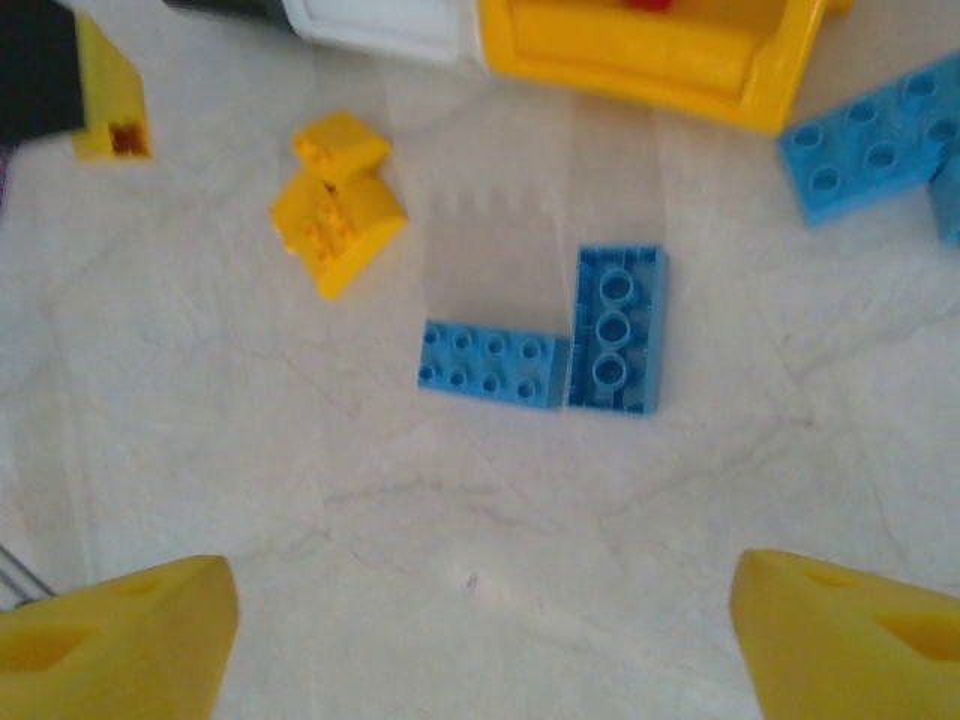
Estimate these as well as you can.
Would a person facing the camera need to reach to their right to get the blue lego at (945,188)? no
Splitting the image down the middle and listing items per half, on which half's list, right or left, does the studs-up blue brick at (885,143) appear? right
